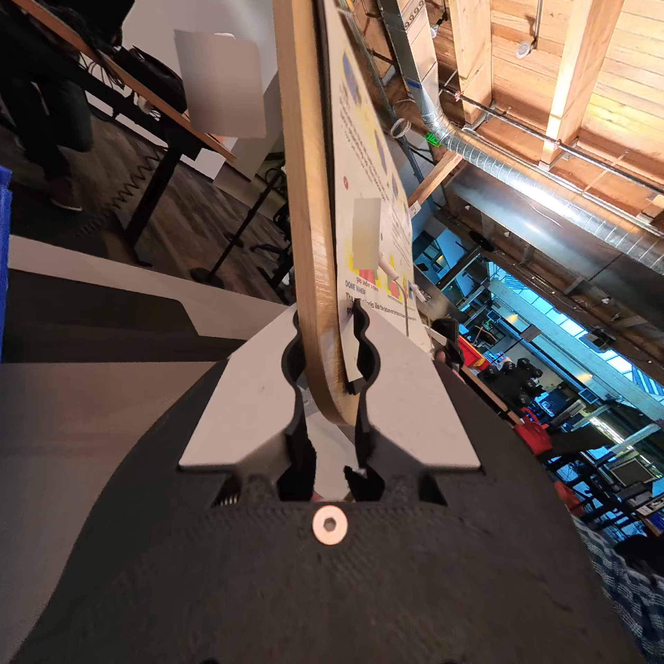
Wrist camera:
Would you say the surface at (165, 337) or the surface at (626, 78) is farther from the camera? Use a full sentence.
Of the pair the surface at (165, 337) and the surface at (626, 78), the one farther out is the surface at (626, 78).

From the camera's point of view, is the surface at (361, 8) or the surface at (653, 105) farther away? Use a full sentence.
Measured from the camera, the farther of the surface at (653, 105) and the surface at (361, 8) is the surface at (361, 8).

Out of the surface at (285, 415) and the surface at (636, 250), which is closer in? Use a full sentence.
Between the surface at (285, 415) and the surface at (636, 250), the one more in the foreground is the surface at (285, 415).

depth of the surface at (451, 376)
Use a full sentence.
The distance from the camera to the surface at (451, 376) comes out to 0.09 m.

